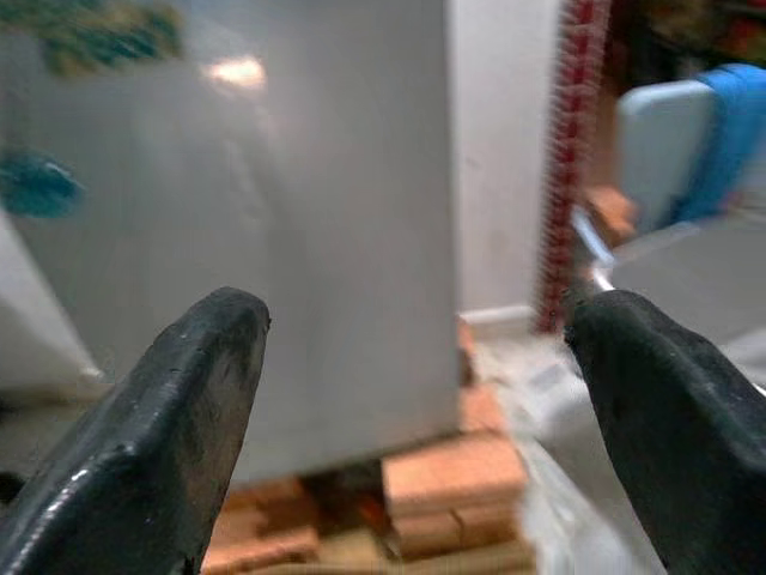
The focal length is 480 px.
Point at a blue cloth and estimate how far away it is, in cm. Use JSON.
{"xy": [737, 84], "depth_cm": 73.2}
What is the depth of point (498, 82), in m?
0.903
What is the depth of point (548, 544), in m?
0.830
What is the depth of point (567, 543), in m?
0.827
